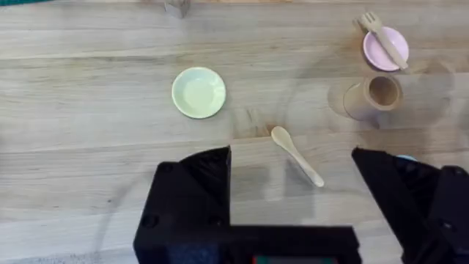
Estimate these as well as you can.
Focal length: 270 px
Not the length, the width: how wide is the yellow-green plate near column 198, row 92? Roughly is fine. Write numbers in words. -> eight centimetres
